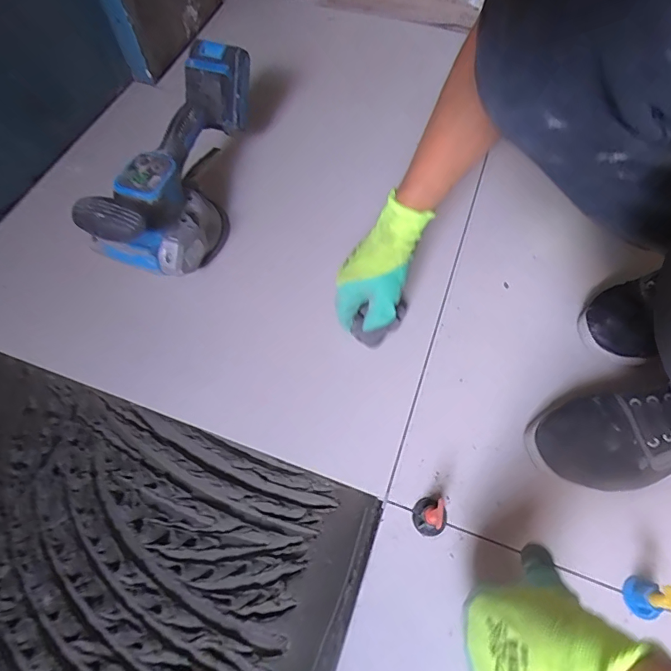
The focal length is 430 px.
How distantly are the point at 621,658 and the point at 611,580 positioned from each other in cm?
21.5

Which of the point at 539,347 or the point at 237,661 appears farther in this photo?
the point at 539,347

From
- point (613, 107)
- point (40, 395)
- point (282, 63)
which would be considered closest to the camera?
point (613, 107)

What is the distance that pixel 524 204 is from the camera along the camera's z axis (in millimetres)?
609

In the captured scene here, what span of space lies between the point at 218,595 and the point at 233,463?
121 millimetres

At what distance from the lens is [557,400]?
0.484 metres

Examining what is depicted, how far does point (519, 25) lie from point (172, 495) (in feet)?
1.560

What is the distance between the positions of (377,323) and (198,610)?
327 mm

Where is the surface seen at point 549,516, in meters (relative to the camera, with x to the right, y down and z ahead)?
(0.214, 0.182, 0.430)

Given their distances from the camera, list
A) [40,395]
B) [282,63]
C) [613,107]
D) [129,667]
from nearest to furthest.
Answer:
[613,107]
[129,667]
[40,395]
[282,63]

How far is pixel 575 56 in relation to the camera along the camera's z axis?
203 millimetres

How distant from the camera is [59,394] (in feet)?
1.623

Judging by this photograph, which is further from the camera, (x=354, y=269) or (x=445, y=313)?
(x=445, y=313)

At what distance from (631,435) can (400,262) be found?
28.1 centimetres

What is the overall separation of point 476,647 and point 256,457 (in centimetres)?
26.2

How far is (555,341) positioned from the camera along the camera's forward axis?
1.716ft

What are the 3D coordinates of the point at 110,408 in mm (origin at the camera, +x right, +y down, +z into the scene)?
(-251, 82, 481)

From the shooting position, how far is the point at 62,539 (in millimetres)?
429

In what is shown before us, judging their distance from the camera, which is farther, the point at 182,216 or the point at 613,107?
the point at 182,216

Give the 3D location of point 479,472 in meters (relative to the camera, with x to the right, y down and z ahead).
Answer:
(0.152, 0.145, 0.453)

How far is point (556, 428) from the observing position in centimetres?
44.8

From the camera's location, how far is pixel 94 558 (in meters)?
0.420

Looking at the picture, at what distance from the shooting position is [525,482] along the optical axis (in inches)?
17.55
